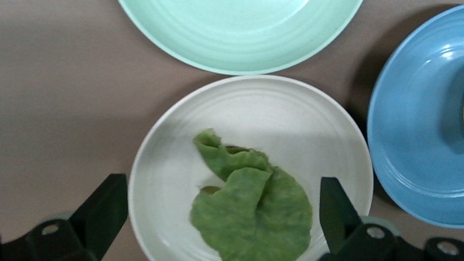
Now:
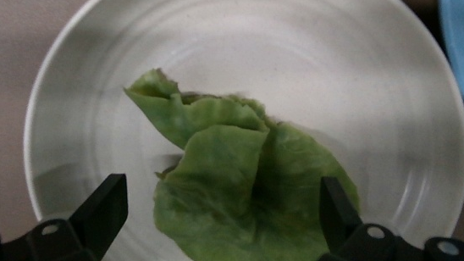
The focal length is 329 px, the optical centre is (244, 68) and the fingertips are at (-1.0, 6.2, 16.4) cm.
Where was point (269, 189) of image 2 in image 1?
[265, 204]
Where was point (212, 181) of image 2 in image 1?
[237, 198]
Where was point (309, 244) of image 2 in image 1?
[284, 238]
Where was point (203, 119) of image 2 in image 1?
[237, 162]
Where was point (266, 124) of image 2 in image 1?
[269, 168]
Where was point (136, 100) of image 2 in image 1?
[198, 147]
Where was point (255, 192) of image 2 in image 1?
[257, 205]
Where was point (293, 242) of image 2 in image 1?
[275, 236]
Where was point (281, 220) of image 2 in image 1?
[270, 223]
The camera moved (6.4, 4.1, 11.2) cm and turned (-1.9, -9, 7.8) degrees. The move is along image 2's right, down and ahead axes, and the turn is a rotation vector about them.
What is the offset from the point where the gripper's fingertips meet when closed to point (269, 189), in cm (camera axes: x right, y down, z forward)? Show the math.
Match in image 1: (265, 204)
Lens distortion: small
Without the rotation = (265, 204) rotated by (1.9, 9, -7.8) degrees = (335, 187)
Shift in x = 335 - 269 = 66 px
Pixels from centre = 335 - 244 = 91 px
Depth = (focal length * move right - pixels from centre * move ahead) / shift = (329 * 6.4 - 91 * 11.2) / 66 = (2105.6 - 1019.2) / 66 = 1086.4 / 66 = 16.5 cm
Right of the camera = (x - centre x) * depth / focal length = (269 - 244) * 16.5 / 329 = 1.3 cm
Down from the camera = (y - centre y) * depth / focal length = (189 - 68) * 16.5 / 329 = 6.1 cm
From the fingertips = (right, down, depth) - fingertips = (1.3, 6.1, 16.5) - (-1.0, 6.2, 16.4) = (2.3, -0.1, 0.1) cm
Between the fingers? maybe
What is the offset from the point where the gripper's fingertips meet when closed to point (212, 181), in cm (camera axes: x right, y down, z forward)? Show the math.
Match in image 1: (237, 198)
Lens distortion: small
Without the rotation = (237, 198) rotated by (1.9, 9, -7.8) degrees = (306, 183)
Shift in x = 306 - 212 = 94 px
Pixels from centre = 306 - 244 = 62 px
Depth = (focal length * move right - pixels from centre * move ahead) / shift = (329 * 6.4 - 62 * 11.2) / 94 = (2105.6 - 694.4) / 94 = 1411.2 / 94 = 15.0 cm
Right of the camera = (x - centre x) * depth / focal length = (212 - 244) * 15.0 / 329 = -1.5 cm
Down from the camera = (y - centre y) * depth / focal length = (181 - 68) * 15.0 / 329 = 5.2 cm
From the fingertips = (right, down, depth) - fingertips = (-1.5, 5.2, 15.0) - (-1.0, 6.2, 16.4) = (-0.5, -1.0, -1.4) cm
Between the fingers? maybe
